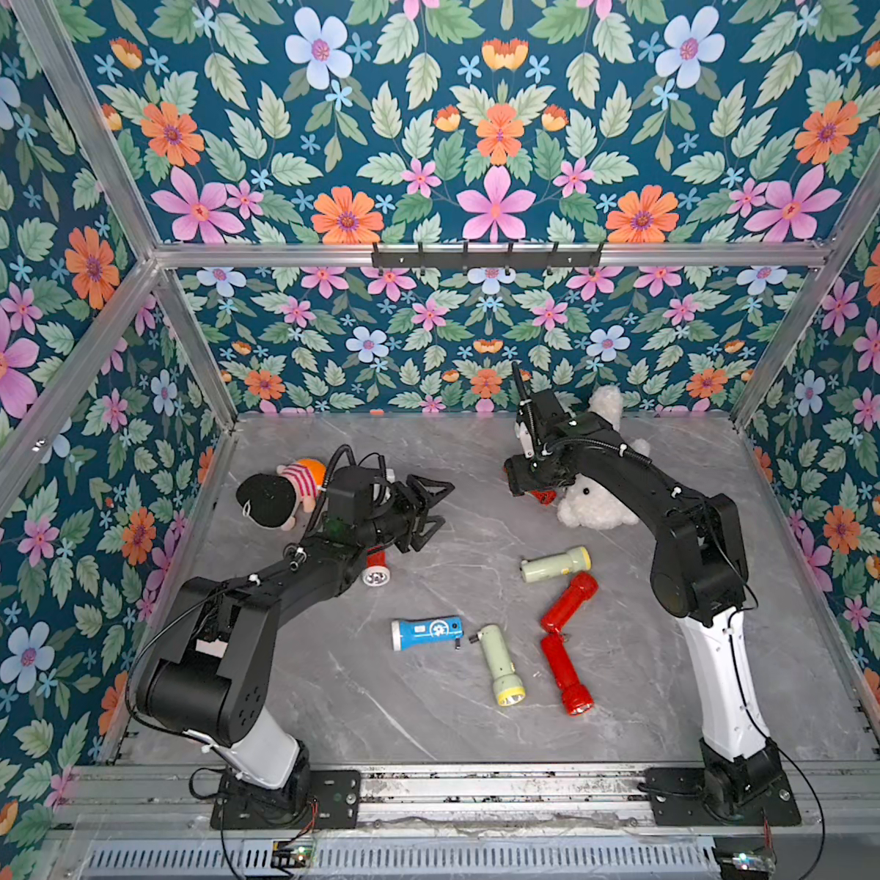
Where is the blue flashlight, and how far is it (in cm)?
(402, 633), 86.2 cm
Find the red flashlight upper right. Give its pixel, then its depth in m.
(583, 587), 0.926 m
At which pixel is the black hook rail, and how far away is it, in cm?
(422, 262), 93.7 cm
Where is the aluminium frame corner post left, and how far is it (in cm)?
(57, 48), 70.8 cm
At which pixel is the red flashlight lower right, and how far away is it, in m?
(577, 699), 0.806 m
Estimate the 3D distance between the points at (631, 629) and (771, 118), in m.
0.820
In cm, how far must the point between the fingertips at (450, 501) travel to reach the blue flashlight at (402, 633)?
22.4
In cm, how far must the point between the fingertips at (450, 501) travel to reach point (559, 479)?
19.5
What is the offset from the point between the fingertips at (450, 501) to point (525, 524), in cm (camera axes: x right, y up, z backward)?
14.3, -5.4, -15.0
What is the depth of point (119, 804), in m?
0.763
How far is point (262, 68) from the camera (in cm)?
74.2
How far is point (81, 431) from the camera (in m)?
0.812
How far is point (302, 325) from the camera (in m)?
1.078
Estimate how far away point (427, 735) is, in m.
0.810
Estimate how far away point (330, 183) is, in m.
0.864
